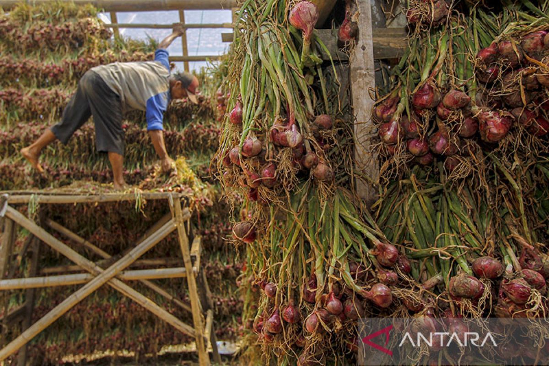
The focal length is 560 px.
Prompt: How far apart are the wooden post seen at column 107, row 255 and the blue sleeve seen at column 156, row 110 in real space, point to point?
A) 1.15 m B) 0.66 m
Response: A

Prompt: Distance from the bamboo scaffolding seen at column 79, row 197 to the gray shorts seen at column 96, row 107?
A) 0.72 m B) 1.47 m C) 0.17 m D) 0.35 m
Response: A

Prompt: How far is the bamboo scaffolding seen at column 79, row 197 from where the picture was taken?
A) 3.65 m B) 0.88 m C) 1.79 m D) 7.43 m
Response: A

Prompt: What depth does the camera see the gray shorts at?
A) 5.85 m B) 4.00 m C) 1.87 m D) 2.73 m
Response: B

